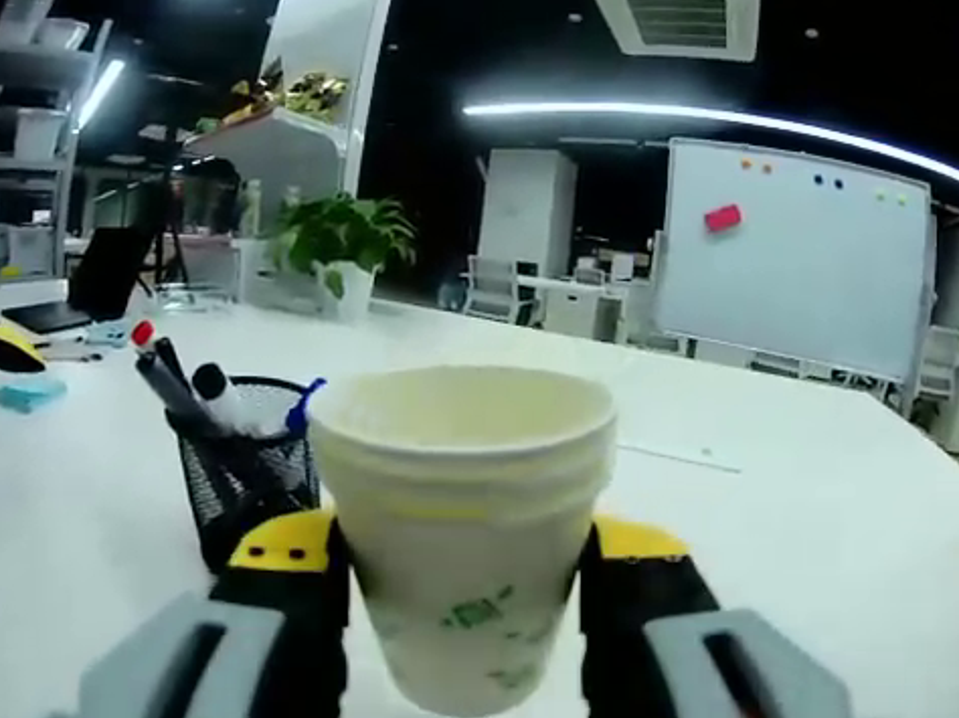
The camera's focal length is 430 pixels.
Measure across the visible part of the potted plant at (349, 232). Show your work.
True size: about 23.9 cm
Endpoints: (311, 274), (380, 200)
Size in pixels = sqrt((380 - 311)^2 + (274 - 200)^2) = 101 px
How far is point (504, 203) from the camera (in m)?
5.788
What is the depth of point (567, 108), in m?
3.821
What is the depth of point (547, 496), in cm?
6.5
